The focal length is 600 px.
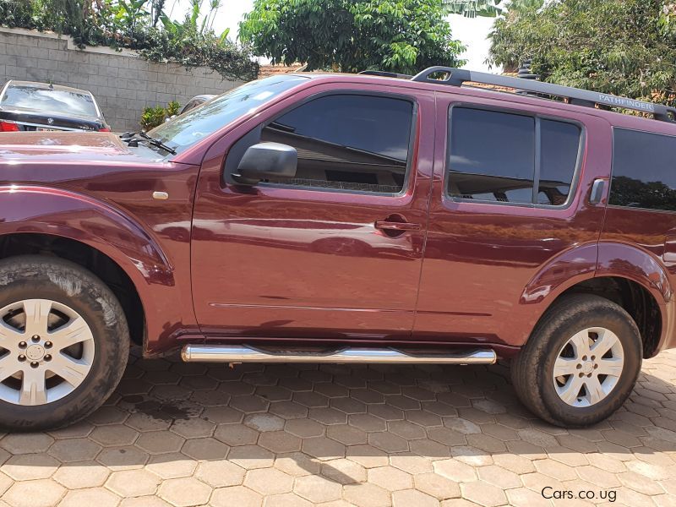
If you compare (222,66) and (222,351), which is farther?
(222,66)

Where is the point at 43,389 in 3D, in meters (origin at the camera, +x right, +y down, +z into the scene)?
(-1.39, 0.64, 2.83)

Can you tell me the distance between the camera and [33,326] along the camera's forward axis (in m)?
2.77

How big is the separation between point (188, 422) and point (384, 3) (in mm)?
16132

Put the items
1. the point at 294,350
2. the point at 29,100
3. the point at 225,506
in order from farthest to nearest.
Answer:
1. the point at 29,100
2. the point at 294,350
3. the point at 225,506

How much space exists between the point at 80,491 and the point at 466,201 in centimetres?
237

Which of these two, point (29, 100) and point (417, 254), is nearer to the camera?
point (417, 254)

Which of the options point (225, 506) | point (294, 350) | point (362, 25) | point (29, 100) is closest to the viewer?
point (225, 506)

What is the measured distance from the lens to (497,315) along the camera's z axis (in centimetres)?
348

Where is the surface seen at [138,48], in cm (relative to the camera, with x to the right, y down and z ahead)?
(-650, -667, 1945)

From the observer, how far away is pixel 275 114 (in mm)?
3068

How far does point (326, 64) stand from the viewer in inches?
752

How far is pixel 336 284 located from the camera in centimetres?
316

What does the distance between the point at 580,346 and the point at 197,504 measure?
2.41 m

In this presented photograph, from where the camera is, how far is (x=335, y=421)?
11.5ft

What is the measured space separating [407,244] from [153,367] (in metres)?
1.90

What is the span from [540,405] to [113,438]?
2.47 m

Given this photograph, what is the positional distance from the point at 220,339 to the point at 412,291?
3.51 ft

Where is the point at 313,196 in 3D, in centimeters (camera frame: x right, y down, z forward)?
(-12, -29, 306)

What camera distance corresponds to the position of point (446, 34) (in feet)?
60.7

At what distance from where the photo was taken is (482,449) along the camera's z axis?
135 inches

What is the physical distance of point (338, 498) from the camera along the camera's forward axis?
108 inches

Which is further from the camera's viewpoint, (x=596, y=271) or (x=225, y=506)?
(x=596, y=271)
